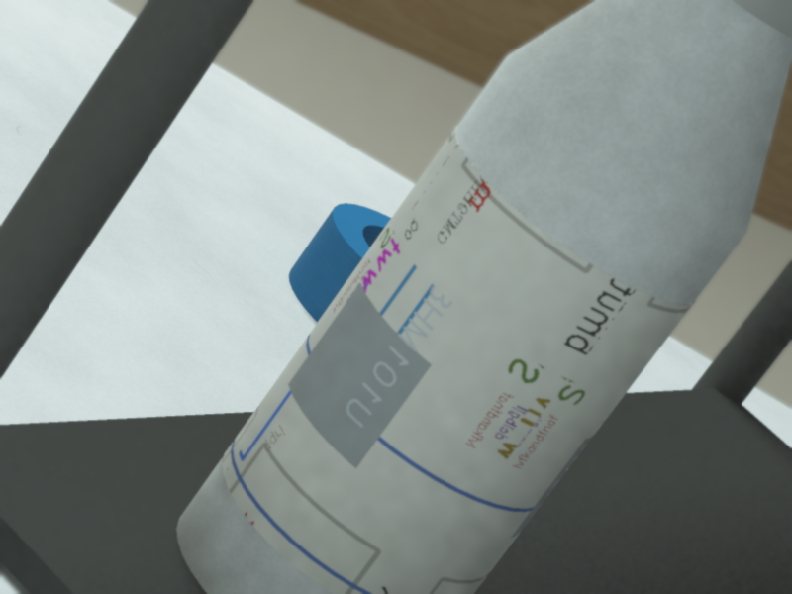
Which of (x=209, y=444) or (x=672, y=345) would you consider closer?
(x=209, y=444)

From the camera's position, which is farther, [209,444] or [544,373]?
[209,444]

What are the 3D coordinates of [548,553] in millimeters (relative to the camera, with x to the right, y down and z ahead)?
(32, 55, 576)

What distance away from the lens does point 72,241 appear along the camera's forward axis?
433mm

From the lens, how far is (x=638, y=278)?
438 mm

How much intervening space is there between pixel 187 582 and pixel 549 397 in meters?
0.071

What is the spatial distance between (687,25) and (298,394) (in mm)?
91

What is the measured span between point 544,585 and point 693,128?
0.155 m

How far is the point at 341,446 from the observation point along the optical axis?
1.480 ft

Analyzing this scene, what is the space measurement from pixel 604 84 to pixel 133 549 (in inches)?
4.44

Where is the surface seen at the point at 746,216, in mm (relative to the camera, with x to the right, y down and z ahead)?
(58, -13, 447)

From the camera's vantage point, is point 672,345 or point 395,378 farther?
point 672,345

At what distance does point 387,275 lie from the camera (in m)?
0.451

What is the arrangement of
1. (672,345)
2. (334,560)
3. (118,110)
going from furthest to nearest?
(672,345)
(334,560)
(118,110)

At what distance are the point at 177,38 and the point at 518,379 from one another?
7.9cm

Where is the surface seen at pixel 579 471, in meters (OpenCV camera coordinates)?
(0.043, 0.041, 0.633)

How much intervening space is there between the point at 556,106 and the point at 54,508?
0.108 m

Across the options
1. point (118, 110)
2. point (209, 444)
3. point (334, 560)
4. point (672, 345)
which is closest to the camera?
point (118, 110)

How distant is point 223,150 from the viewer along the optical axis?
69.8cm

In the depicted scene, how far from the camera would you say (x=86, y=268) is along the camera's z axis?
574mm

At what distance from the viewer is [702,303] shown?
3.783 meters

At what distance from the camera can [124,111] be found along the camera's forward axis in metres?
0.424

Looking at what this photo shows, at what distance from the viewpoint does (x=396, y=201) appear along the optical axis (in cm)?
75.3
